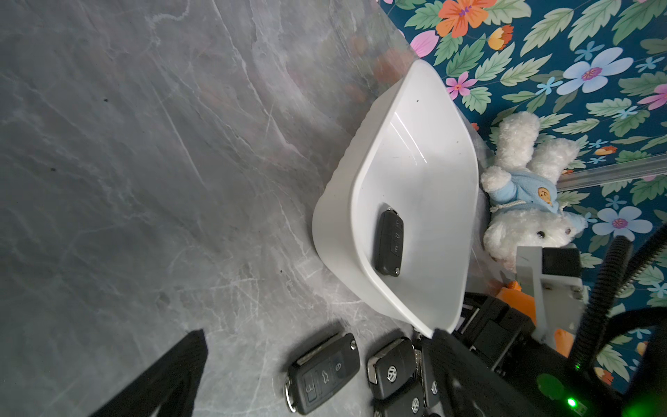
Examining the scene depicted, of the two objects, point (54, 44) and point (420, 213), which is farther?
point (420, 213)

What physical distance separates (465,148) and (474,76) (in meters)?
0.260

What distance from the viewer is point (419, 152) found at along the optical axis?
0.319 metres

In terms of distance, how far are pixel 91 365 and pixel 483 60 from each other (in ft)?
2.014

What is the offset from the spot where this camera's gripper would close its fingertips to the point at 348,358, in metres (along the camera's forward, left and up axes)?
(0.096, -0.022, -0.064)

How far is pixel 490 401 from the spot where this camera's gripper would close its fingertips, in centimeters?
5.6

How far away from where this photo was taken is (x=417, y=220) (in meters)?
0.299

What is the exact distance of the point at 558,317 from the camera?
190mm

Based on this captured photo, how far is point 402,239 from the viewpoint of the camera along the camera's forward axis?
25.0 centimetres

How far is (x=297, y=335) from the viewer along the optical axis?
0.184 m

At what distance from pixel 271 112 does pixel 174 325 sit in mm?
162

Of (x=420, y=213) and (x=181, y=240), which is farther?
(x=420, y=213)

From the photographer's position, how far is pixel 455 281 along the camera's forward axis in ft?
0.780

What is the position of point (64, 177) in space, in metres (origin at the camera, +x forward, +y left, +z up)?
(0.119, 0.132, 0.016)

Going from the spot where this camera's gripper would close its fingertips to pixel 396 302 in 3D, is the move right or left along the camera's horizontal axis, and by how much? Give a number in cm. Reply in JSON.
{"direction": "right", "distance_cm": 5.0}

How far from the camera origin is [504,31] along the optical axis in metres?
0.384

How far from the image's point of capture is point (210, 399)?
0.142 metres

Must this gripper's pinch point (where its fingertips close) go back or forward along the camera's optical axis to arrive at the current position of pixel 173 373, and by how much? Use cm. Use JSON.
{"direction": "back", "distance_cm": 2.0}

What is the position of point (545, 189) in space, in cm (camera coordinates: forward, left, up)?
(45.6, -44.0, 3.8)

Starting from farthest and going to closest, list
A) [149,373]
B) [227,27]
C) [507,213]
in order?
[507,213], [227,27], [149,373]

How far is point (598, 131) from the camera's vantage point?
21.05 inches

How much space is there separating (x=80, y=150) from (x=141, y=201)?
0.119ft

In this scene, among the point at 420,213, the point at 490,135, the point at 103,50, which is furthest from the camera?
the point at 490,135

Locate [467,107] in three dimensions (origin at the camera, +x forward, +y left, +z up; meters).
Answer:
(0.522, -0.326, 0.215)

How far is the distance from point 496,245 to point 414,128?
0.963 feet

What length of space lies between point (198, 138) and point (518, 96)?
0.617 metres

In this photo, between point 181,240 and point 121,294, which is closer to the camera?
point 121,294
